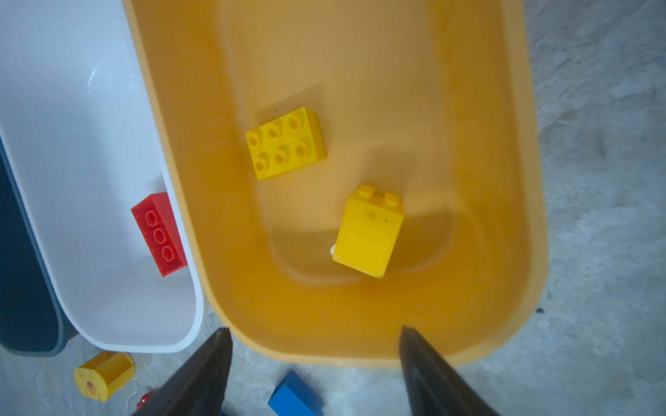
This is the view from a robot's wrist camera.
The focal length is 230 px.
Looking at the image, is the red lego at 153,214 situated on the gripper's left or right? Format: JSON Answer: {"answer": "left"}
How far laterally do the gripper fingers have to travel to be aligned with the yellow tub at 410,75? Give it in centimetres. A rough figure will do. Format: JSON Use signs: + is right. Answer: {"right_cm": 6}
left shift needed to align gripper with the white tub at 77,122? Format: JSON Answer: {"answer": true}
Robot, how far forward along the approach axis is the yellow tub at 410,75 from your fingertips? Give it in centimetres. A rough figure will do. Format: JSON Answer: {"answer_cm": 10}
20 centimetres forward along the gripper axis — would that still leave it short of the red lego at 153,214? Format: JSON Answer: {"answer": false}
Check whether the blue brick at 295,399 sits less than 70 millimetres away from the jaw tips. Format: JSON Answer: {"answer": false}
